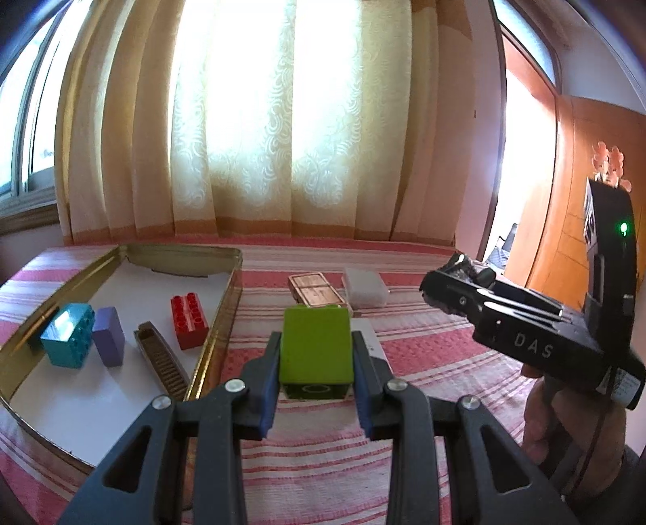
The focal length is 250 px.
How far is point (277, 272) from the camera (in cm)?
37.9
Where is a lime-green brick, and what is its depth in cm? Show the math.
Pixel: (317, 338)
Edge pixels: (281, 345), (351, 345)
Apparent size = 351 - 281 = 70 px
Physical size ≈ 3.1 cm
Distance = focal length * physical size / apparent size = 250 * 3.1 / 70 = 11.1 cm
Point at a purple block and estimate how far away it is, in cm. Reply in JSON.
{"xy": [108, 338], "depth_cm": 14.1}
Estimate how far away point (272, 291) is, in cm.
32.5
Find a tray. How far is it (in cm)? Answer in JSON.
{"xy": [171, 268], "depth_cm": 30.7}
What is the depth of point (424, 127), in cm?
46.8
